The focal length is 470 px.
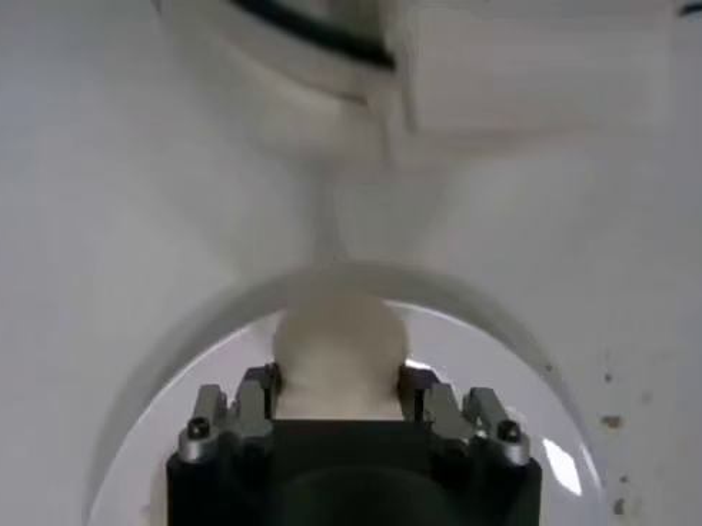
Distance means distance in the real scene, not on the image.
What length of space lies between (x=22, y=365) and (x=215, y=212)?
0.150m

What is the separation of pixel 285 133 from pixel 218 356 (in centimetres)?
15.3

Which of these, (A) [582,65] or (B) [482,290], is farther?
(B) [482,290]

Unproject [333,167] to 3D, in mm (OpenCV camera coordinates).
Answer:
(-12, -64, 318)

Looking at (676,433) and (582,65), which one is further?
(676,433)

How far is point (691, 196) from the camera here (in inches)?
14.36

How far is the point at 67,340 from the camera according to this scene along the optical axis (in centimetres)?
27.5

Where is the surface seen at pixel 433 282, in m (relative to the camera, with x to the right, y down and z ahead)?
(0.055, 0.013, 0.323)

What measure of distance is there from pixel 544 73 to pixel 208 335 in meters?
0.236

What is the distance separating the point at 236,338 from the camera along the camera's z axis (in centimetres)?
27.0

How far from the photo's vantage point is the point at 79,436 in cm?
27.1

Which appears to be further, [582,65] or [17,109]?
[17,109]

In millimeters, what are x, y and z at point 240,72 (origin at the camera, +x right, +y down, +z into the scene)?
(-75, -129, 312)

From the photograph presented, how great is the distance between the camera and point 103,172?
289 millimetres

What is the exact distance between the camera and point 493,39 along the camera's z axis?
0.412 ft

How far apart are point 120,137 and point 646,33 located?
0.281m

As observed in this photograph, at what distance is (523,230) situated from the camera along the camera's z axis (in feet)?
1.109

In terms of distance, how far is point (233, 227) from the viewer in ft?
0.988

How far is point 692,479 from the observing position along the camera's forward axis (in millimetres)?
343

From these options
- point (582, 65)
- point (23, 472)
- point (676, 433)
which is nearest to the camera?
point (582, 65)

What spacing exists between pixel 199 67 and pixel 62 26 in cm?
9.3

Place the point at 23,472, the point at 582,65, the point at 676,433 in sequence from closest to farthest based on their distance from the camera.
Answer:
the point at 582,65 < the point at 23,472 < the point at 676,433

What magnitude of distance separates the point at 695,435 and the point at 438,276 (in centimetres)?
21.6
